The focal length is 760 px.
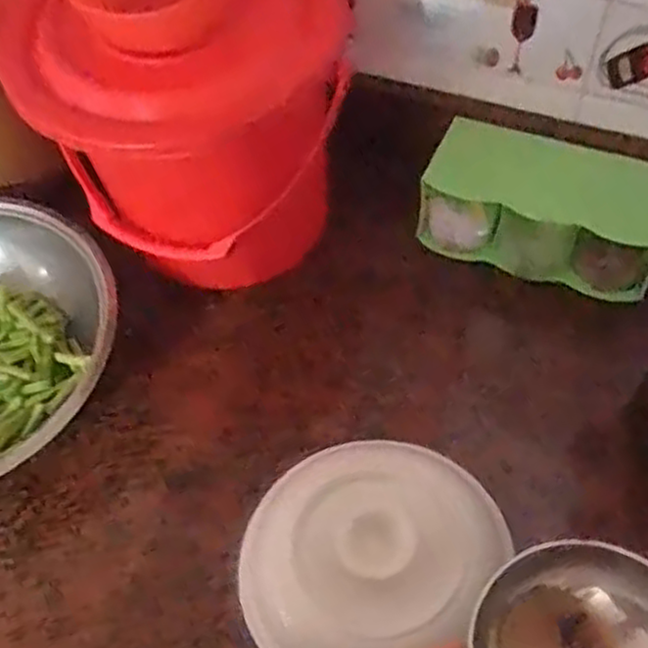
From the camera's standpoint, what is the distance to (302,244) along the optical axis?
2.216 ft

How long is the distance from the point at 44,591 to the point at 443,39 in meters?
0.537

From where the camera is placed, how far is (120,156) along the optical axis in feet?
1.668

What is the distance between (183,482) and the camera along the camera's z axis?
1.956 feet

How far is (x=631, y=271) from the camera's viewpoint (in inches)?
24.77

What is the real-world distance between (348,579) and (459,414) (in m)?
0.191

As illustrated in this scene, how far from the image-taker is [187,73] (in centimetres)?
51.9

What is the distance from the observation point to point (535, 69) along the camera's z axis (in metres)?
0.653

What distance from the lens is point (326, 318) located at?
0.676m

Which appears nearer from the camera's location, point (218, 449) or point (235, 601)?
point (235, 601)

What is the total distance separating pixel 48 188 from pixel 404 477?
421 millimetres

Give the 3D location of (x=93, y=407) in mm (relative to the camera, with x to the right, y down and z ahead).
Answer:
(-193, 71, 635)

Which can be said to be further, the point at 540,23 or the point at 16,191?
the point at 16,191

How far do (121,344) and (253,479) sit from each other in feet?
0.591

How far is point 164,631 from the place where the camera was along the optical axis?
52.3cm

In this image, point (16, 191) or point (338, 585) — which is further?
point (16, 191)

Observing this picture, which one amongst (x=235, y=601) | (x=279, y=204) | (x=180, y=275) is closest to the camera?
(x=235, y=601)

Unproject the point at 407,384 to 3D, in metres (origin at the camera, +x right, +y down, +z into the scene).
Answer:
(0.070, 0.051, 0.632)

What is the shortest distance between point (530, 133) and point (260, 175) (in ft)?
0.823

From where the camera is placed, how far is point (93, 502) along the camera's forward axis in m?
0.586

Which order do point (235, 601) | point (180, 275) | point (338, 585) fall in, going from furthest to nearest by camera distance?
1. point (180, 275)
2. point (235, 601)
3. point (338, 585)

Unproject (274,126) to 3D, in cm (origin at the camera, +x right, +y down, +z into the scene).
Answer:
(-3.2, -12.4, 51.2)

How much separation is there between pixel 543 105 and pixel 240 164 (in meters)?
0.293
